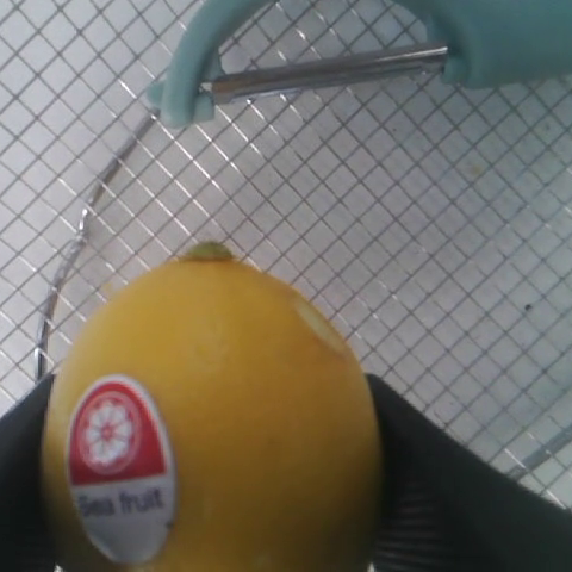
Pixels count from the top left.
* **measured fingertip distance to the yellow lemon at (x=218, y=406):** 0.04 m
